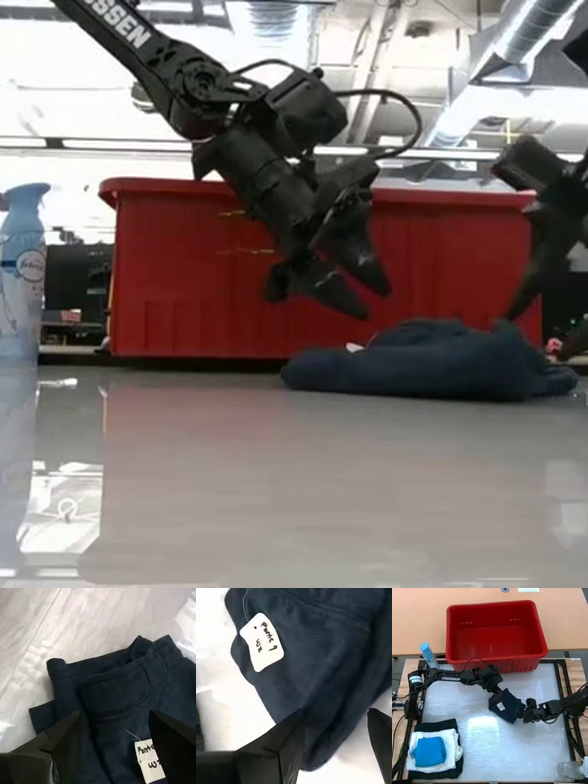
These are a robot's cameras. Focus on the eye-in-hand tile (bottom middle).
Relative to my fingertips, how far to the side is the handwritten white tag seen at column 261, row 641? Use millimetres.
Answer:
left by 65 millimetres
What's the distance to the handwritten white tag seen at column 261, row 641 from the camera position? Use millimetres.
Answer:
166 millimetres
